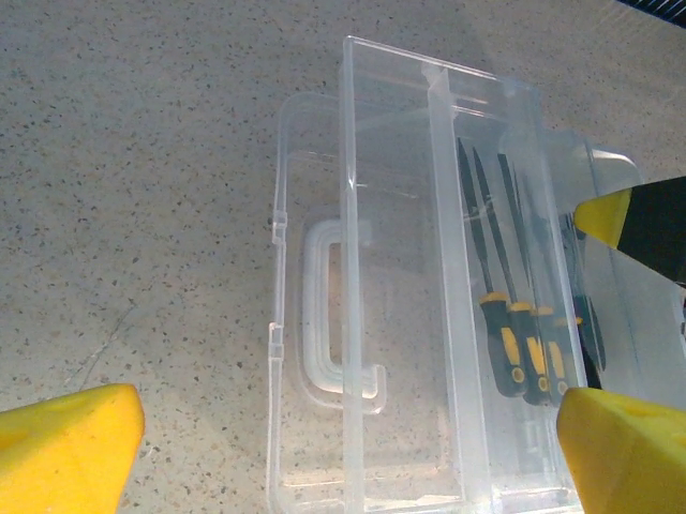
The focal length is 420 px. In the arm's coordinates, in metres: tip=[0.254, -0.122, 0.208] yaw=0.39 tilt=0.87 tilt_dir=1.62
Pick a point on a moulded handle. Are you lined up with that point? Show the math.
Moulded handle: at (323, 310)
Going straight down, the gripper lands at: (237, 401)
Offset right in the image ≈ 0.055 m
Offset up in the image ≈ 0.064 m
Image right, in the arm's axes = (cos(yaw), sin(yaw)) = (cos(0.39), sin(0.39)) = (0.925, 0.380)
Image up, in the arm's axes = (-sin(yaw), cos(yaw)) = (-0.380, 0.925)
Move = offset right * image right + offset up * image up = 0.055 * (0.925, 0.380) + 0.064 * (-0.380, 0.925) = (0.027, 0.080) m
New position = tip + move = (0.254, -0.122) + (0.027, 0.080) = (0.281, -0.042) m
Distance to move = sqrt(0.027^2 + 0.080^2) = 0.084 m
Lined up (within 0.02 m)? 0.084 >= 0.02, so no
